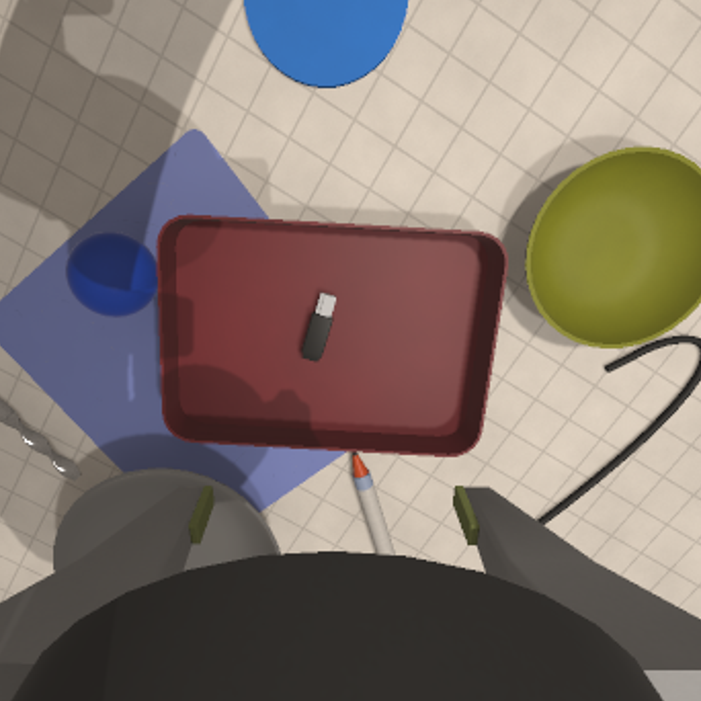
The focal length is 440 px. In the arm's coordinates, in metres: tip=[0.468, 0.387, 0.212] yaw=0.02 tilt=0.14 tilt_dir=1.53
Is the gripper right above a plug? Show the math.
Plug: pixel (318, 328)
Where the gripper would land: (329, 330)
Gap right in the image ≈ -0.007 m
Gap up in the image ≈ 0.001 m
Image right, in the arm's axes = (cos(yaw), sin(yaw)) = (cos(0.02), sin(0.02)) = (1.000, 0.020)
Image up, in the arm's axes = (-sin(yaw), cos(yaw)) = (-0.020, 1.000)
Move = gap right × image right + gap up × image up = -0.007 × (1.000, 0.020) + 0.001 × (-0.020, 1.000) = (-0.007, 0.001) m
New position = tip + move = (0.468, 0.387) + (-0.007, 0.001) = (0.461, 0.388) m
Distance to move = √((-0.007)² + 0.001²) = 0.007 m
Lined up (within 0.02 m)? 0.007 < 0.02, so yes
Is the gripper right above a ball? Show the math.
Ball: pixel (111, 273)
Where the gripper would land: (329, 330)
Gap right in the image ≈ -0.132 m
Gap up in the image ≈ 0.045 m
Image right, in the arm's axes = (cos(yaw), sin(yaw)) = (cos(0.02), sin(0.02)) = (1.000, 0.020)
Image up, in the arm's axes = (-sin(yaw), cos(yaw)) = (-0.020, 1.000)
Move = gap right × image right + gap up × image up = -0.132 × (1.000, 0.020) + 0.045 × (-0.020, 1.000) = (-0.133, 0.042) m
New position = tip + move = (0.468, 0.387) + (-0.133, 0.042) = (0.335, 0.429) m
Distance to move = √((-0.133)² + 0.042²) = 0.139 m
Lined up (within 0.02 m)? 0.139 ≥ 0.02, so no
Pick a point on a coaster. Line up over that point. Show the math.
Coaster: pixel (326, 15)
Where the gripper would land: (329, 330)
Gap right in the image ≈ 0.001 m
Gap up in the image ≈ 0.201 m
Image right, in the arm's axes = (cos(yaw), sin(yaw)) = (cos(0.02), sin(0.02)) = (1.000, 0.020)
Image up, in the arm's axes = (-sin(yaw), cos(yaw)) = (-0.020, 1.000)
Move = gap right × image right + gap up × image up = 0.001 × (1.000, 0.020) + 0.201 × (-0.020, 1.000) = (-0.003, 0.201) m
New position = tip + move = (0.468, 0.387) + (-0.003, 0.201) = (0.465, 0.588) m
Distance to move = √((-0.003)² + 0.201²) = 0.201 m
Already lined up (within 0.02 m)? 0.201 ≥ 0.02, so no
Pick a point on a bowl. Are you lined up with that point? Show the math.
Bowl: pixel (626, 246)
Where the gripper would land: (329, 330)
Gap right in the image ≈ 0.210 m
Gap up in the image ≈ 0.056 m
Image right, in the arm's axes = (cos(yaw), sin(yaw)) = (cos(0.02), sin(0.02)) = (1.000, 0.020)
Image up, in the arm's axes = (-sin(yaw), cos(yaw)) = (-0.020, 1.000)
Move = gap right × image right + gap up × image up = 0.210 × (1.000, 0.020) + 0.056 × (-0.020, 1.000) = (0.209, 0.060) m
New position = tip + move = (0.468, 0.387) + (0.209, 0.060) = (0.677, 0.447) m
Distance to move = √(0.209² + 0.060²) = 0.217 m
Lined up (within 0.02 m)? 0.217 ≥ 0.02, so no
